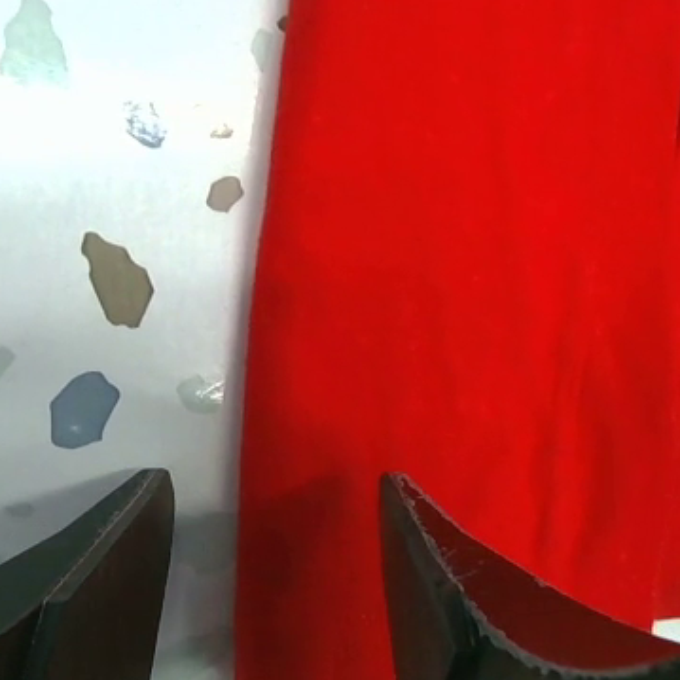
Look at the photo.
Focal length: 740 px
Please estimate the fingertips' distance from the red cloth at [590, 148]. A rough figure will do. 12 cm
